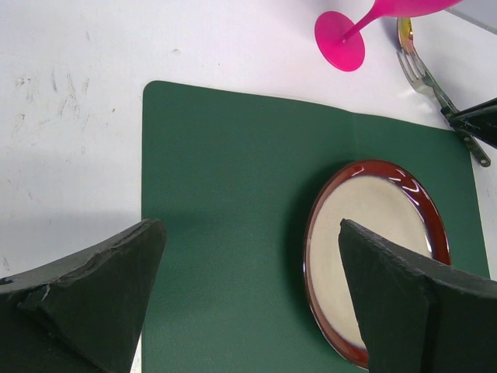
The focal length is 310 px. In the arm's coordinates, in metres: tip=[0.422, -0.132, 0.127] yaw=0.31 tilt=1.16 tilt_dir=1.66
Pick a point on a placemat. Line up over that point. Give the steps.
Placemat: pixel (238, 165)
Where the gripper would land: (190, 239)
Gap right in the image ≈ 0.039 m
Gap up in the image ≈ 0.066 m
Image right, in the arm's axes = (cos(yaw), sin(yaw)) = (cos(0.31), sin(0.31)) = (0.952, 0.305)
Image up, in the arm's axes = (-sin(yaw), cos(yaw)) = (-0.305, 0.952)
Move = gap right × image right + gap up × image up = 0.039 × (0.952, 0.305) + 0.066 × (-0.305, 0.952) = (0.017, 0.075) m
Target = tip + move = (0.422, -0.132) + (0.017, 0.075) = (0.439, -0.057) m
Distance to move = √(0.017² + 0.075²) = 0.077 m
Already lined up (within 0.02 m)? 0.077 ≥ 0.02, so no
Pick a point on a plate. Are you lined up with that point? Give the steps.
Plate: pixel (371, 192)
Where the gripper would land: (190, 239)
Gap right in the image ≈ 0.189 m
Gap up in the image ≈ 0.055 m
Image right, in the arm's axes = (cos(yaw), sin(yaw)) = (cos(0.31), sin(0.31)) = (0.952, 0.305)
Image up, in the arm's axes = (-sin(yaw), cos(yaw)) = (-0.305, 0.952)
Move = gap right × image right + gap up × image up = 0.189 × (0.952, 0.305) + 0.055 × (-0.305, 0.952) = (0.163, 0.110) m
Target = tip + move = (0.422, -0.132) + (0.163, 0.110) = (0.585, -0.022) m
Distance to move = √(0.163² + 0.110²) = 0.197 m
Lined up (within 0.02 m)? 0.197 ≥ 0.02, so no
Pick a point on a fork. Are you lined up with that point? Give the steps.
Fork: pixel (418, 75)
Where the gripper would land: (190, 239)
Gap right in the image ≈ 0.302 m
Gap up in the image ≈ 0.232 m
Image right, in the arm's axes = (cos(yaw), sin(yaw)) = (cos(0.31), sin(0.31)) = (0.952, 0.305)
Image up, in the arm's axes = (-sin(yaw), cos(yaw)) = (-0.305, 0.952)
Move = gap right × image right + gap up × image up = 0.302 × (0.952, 0.305) + 0.232 × (-0.305, 0.952) = (0.217, 0.313) m
Target = tip + move = (0.422, -0.132) + (0.217, 0.313) = (0.639, 0.181) m
Distance to move = √(0.217² + 0.313²) = 0.381 m
Lined up (within 0.02 m)? 0.381 ≥ 0.02, so no
